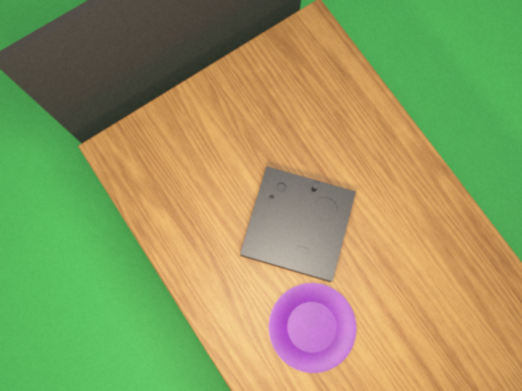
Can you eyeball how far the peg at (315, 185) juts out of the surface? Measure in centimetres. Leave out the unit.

3.5

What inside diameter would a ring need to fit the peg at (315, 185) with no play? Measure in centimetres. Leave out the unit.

1.1

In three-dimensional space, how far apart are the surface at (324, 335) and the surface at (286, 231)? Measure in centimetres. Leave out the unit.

23.6

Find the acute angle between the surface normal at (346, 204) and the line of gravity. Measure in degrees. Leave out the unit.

0

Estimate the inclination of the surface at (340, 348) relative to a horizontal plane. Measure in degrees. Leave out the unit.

11

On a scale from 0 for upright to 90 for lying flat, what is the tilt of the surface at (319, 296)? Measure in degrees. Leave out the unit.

73

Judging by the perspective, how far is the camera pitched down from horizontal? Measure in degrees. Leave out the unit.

78

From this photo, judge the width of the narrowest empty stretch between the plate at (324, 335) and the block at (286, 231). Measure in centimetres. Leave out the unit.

0.9

